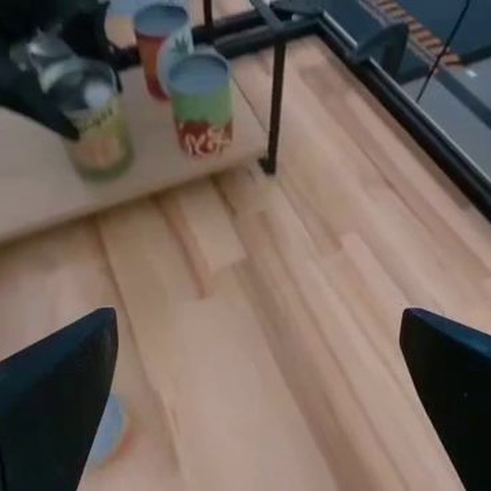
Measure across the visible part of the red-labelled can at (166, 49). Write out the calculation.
True span ≈ 6.0 cm
Opposite edges: (139, 54), (193, 46)
Span in the image = √((193 − 139)² + (54 − 46)²) = 55 px
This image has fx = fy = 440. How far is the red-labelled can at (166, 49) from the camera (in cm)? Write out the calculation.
Depth = focal length × true span ÷ span in the image = 440 × 6.0 ÷ 55 = 48.0 cm
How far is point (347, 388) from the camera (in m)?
0.39
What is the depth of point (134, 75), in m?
0.56
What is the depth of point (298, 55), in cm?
63.4
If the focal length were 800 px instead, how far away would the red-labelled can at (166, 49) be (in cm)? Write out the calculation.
Depth = focal length × true span ÷ span in the image = 800 × 6.0 ÷ 55 = 87.3 cm
